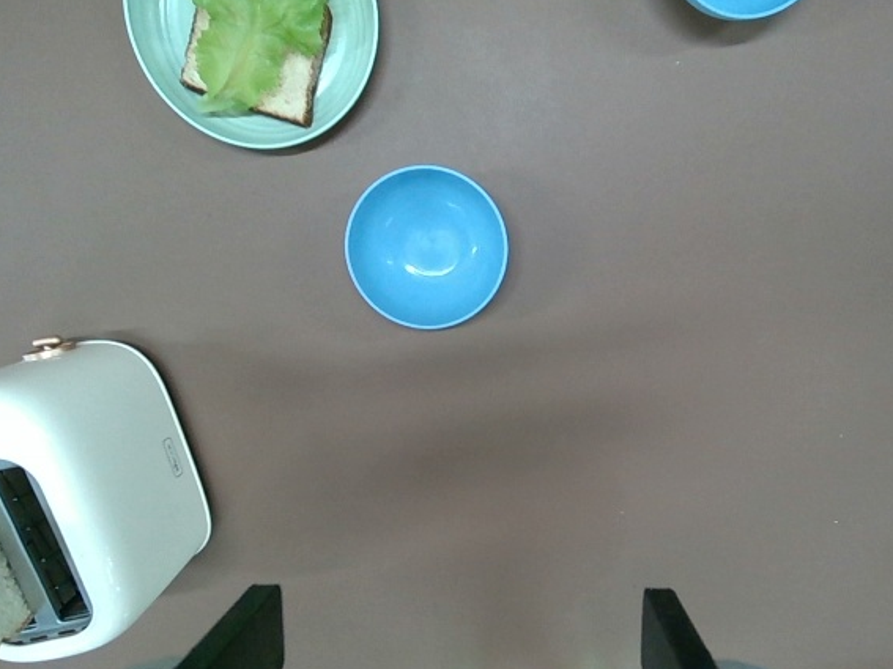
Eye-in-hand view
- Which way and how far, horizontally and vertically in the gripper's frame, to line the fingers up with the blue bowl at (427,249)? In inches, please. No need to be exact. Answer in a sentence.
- The in-plane displacement from the gripper axis to the blue bowl at (427,249) amounts to 2 in to the left and 5 in up.
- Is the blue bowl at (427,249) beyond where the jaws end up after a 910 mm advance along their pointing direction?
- no
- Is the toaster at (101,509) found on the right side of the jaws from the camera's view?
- no
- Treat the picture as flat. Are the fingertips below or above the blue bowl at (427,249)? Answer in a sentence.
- The fingertips appear below the blue bowl at (427,249) in the picture.
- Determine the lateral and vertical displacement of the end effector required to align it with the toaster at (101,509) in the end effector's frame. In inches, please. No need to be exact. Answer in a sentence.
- To center the toaster at (101,509) on the tool axis, the gripper moves 12 in to the left and 3 in down.
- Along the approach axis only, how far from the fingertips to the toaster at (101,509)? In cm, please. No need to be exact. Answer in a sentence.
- The approach-axis offset between the TCP and the toaster at (101,509) is 29 cm.
